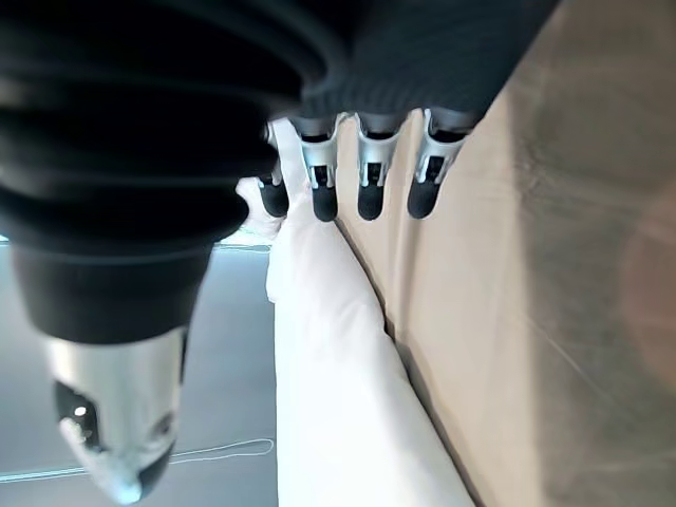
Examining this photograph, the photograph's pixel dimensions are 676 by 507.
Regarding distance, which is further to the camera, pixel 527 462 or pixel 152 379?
pixel 527 462

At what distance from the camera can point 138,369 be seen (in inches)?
2.47

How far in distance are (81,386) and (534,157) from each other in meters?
0.29

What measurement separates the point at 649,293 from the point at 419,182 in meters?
0.15

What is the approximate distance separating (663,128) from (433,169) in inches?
5.93

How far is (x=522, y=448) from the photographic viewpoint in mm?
234

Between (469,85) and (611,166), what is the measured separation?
19.5 centimetres

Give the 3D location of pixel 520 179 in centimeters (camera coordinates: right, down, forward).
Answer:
(14.8, -6.8, 25.2)

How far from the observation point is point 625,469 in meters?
0.19

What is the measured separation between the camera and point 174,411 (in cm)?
7.7

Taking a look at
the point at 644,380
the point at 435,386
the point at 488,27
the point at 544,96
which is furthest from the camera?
the point at 435,386

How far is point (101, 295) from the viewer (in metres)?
0.05

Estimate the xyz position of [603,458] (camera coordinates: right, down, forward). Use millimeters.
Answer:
(167, 113, 197)

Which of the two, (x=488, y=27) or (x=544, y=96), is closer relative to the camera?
(x=488, y=27)

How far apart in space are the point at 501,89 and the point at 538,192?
19.2cm

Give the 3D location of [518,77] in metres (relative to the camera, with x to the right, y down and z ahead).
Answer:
(0.149, -0.146, 0.256)

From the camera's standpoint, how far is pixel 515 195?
0.829ft

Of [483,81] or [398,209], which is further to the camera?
[398,209]

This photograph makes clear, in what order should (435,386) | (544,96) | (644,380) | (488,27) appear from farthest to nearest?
(435,386) → (544,96) → (644,380) → (488,27)

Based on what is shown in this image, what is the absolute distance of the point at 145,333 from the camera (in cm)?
6.0

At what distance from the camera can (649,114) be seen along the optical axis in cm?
19.2

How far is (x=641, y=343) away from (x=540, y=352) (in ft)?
0.18

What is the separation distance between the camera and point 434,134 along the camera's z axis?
12.7 centimetres
